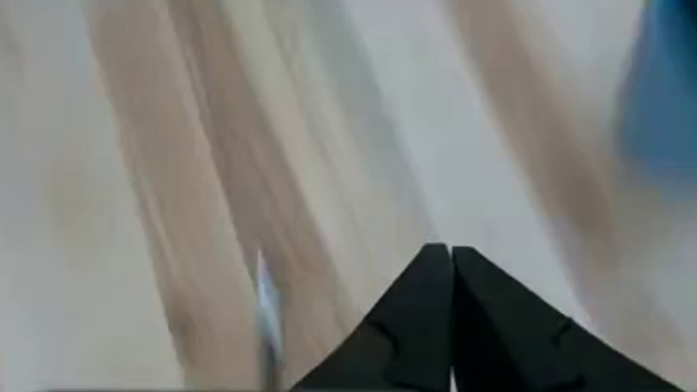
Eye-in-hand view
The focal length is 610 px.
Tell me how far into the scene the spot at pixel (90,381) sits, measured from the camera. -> 0.302 meters, roughly.
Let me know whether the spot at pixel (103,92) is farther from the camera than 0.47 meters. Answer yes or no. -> no
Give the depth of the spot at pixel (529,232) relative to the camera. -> Around 0.269 meters.
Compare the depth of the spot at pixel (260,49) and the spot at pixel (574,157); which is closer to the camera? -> The spot at pixel (574,157).
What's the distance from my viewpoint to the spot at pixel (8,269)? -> 0.326 meters from the camera.
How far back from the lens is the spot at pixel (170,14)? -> The depth is 0.338 meters.
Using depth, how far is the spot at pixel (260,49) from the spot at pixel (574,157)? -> Looks like 0.168 meters.
